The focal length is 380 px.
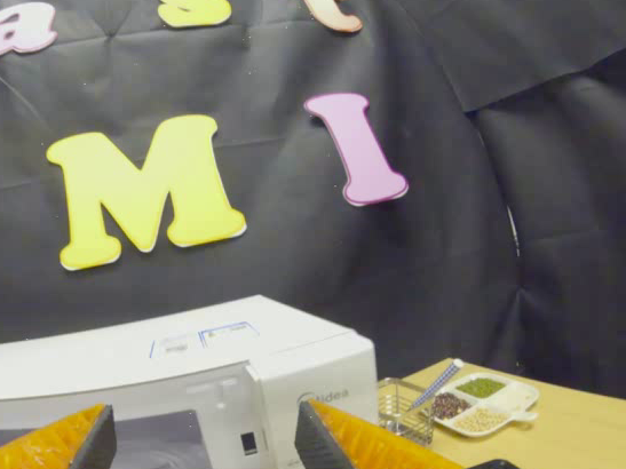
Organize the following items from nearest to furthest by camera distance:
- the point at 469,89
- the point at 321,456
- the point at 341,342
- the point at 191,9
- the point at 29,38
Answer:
the point at 321,456 → the point at 341,342 → the point at 29,38 → the point at 191,9 → the point at 469,89

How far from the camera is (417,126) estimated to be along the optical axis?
3.026 ft

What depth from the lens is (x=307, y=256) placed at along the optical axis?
749 millimetres

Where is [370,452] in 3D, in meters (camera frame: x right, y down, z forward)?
(0.026, 0.080, 0.103)

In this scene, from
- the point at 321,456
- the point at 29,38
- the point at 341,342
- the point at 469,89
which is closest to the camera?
the point at 321,456

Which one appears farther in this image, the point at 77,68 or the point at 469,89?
the point at 469,89

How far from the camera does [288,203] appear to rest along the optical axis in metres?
0.752

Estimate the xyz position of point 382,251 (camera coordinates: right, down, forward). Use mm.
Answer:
(160, 39, 820)

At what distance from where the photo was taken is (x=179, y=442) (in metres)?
0.381

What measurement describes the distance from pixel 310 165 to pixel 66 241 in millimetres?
529

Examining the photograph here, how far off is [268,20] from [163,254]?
0.754 metres

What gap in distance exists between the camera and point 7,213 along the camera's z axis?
19.86 inches

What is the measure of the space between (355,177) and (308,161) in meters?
0.115

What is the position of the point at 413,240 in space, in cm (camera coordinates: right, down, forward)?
(24.4, 1.3, 85.6)

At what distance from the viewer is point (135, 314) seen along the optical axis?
589 mm

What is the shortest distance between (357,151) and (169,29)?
562 millimetres

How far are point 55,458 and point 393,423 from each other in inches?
19.66

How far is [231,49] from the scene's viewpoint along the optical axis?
0.774 metres

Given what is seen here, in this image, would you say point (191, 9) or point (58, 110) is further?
point (191, 9)

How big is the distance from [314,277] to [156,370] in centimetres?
53.7

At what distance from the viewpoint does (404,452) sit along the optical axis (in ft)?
0.331

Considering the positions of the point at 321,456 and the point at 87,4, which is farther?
the point at 87,4

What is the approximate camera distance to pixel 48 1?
0.590 m
